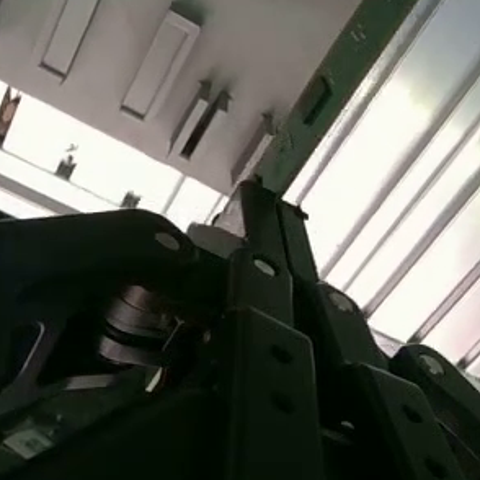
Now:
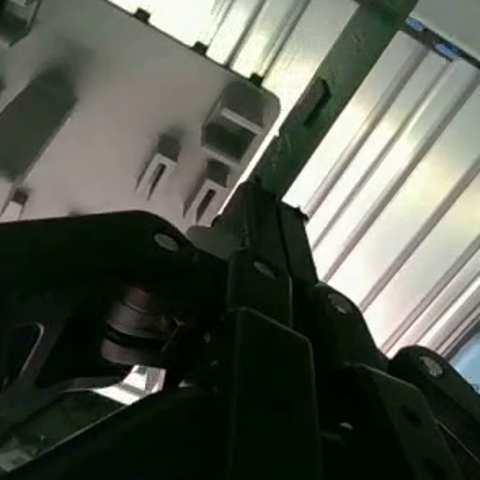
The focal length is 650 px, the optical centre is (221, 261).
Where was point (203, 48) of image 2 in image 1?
out of view
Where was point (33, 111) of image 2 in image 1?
out of view
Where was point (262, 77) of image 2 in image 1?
out of view
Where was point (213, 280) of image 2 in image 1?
on the gripper
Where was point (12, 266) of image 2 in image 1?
on the gripper
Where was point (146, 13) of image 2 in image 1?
out of view
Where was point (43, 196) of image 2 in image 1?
out of view
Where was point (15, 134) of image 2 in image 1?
out of view
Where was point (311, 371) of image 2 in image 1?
on the gripper
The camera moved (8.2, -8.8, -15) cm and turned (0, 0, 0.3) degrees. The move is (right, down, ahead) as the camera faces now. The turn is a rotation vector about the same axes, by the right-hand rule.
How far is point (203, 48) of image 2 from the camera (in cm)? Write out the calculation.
Same point in image 1: out of view, so can't triangulate
Estimated depth ≈ 39.8 cm
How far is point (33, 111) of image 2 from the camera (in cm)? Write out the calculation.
Same point in image 1: out of view, so can't triangulate
Estimated depth ≈ 36.9 cm
